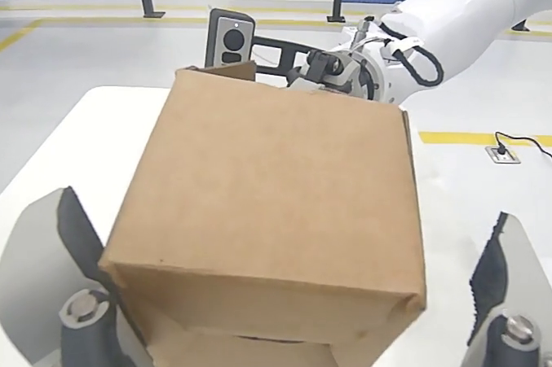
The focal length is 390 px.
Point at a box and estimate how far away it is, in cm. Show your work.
Pixel: (276, 228)
Endpoints: (118, 213), (424, 261)
Apparent span = sqrt((424 - 118)**2 + (261 - 213)**2) = 310 px
Real span ~ 7.2 cm
Distance from the camera = focal length * real span / apparent span = 390 * 7.2 / 310 = 9.1 cm
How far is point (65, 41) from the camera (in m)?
2.544
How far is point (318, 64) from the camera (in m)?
0.285
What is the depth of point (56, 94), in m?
1.985
